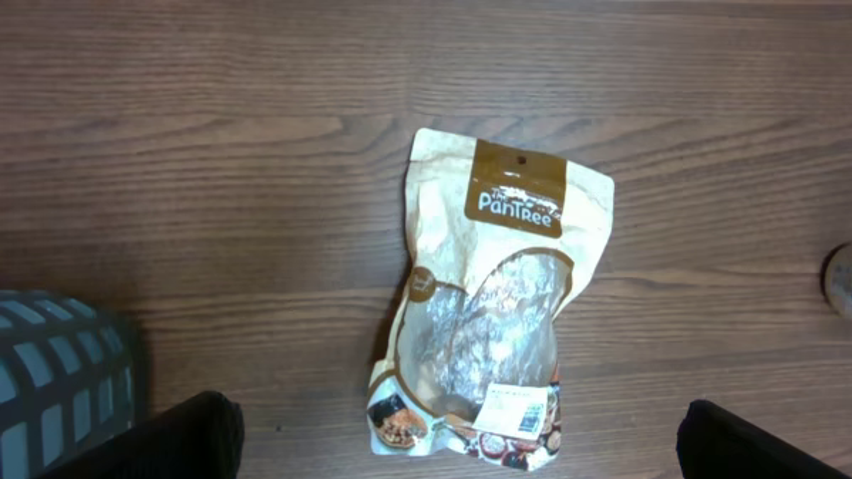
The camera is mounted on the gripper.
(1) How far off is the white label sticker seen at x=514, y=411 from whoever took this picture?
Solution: 31.0 centimetres
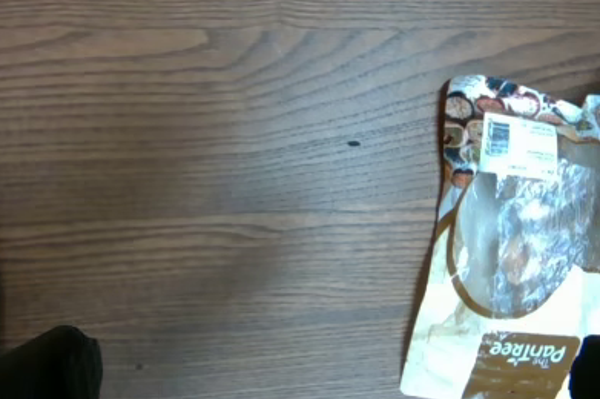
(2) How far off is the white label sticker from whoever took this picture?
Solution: 36.2 centimetres
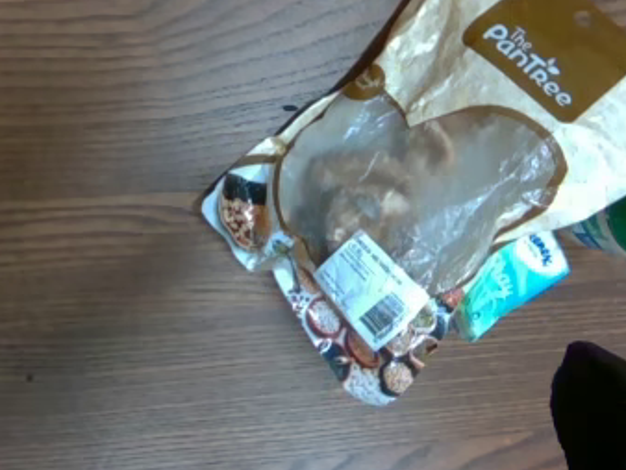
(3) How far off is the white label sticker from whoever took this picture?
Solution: 29.1 centimetres
